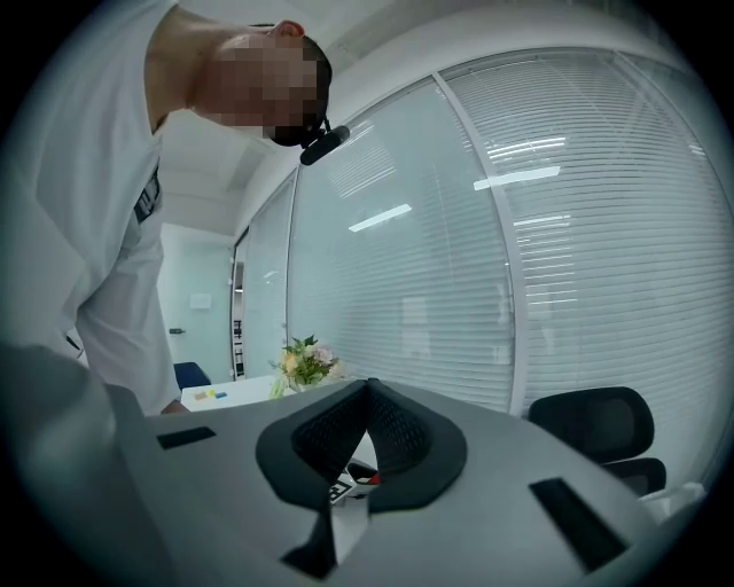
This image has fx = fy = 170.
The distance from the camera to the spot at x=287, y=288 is 101.7 centimetres.
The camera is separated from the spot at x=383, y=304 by 60.6 centimetres.
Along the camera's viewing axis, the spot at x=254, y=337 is 137.5 centimetres out.
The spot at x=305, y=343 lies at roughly 58.8 centimetres from the camera.
